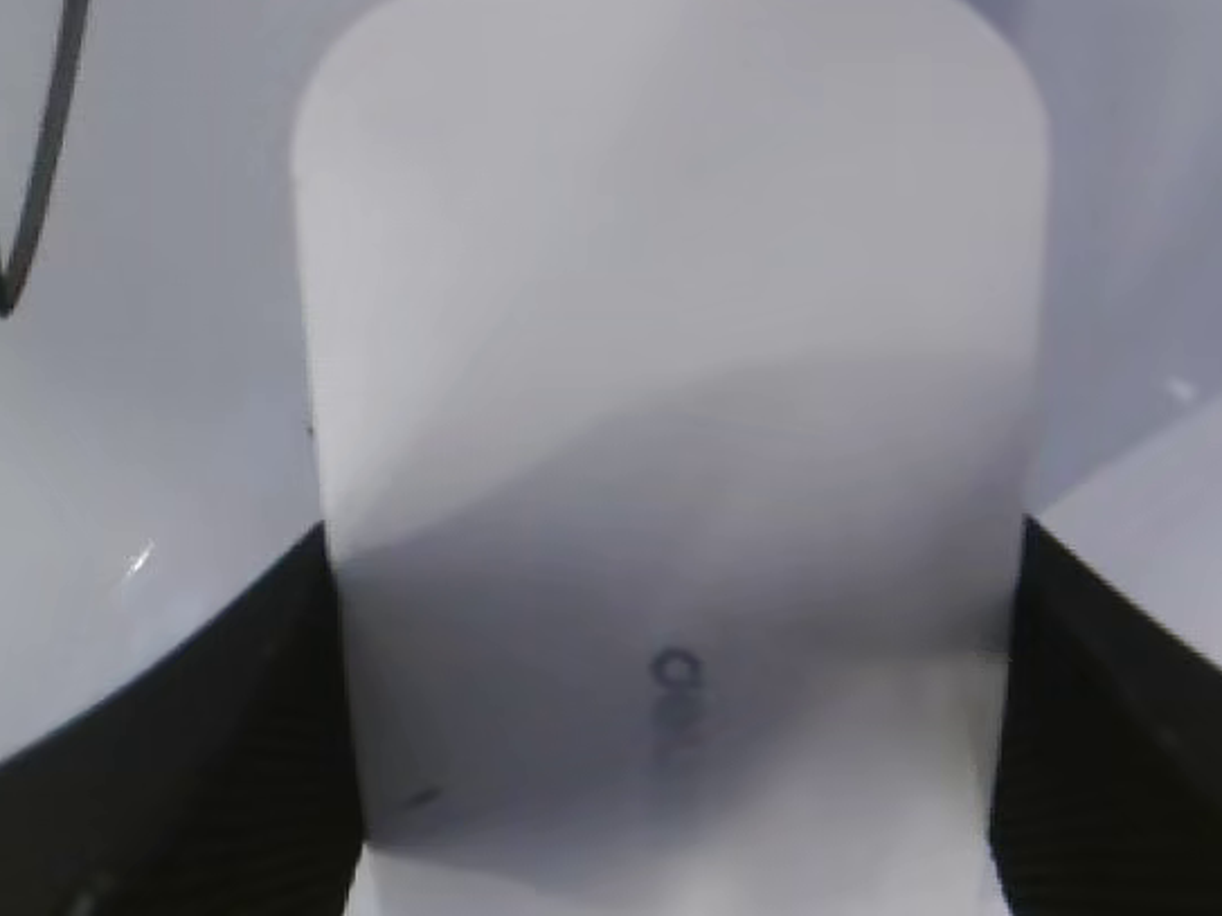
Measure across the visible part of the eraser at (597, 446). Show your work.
Physical size ≈ 6.3 cm
Edge pixels: (316, 446), (1031, 446)
Size in pixels = 1031 - 316 = 715 px
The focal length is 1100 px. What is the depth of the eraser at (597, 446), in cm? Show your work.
Depth = focal length * physical size / size in pixels = 1100 * 6.3 / 715 = 9.7 cm
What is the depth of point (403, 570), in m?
0.099
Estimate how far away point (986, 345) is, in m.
0.095
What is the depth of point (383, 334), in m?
0.095
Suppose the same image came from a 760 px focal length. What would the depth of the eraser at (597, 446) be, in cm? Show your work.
Depth = focal length * physical size / size in pixels = 760 * 6.3 / 715 = 6.7 cm
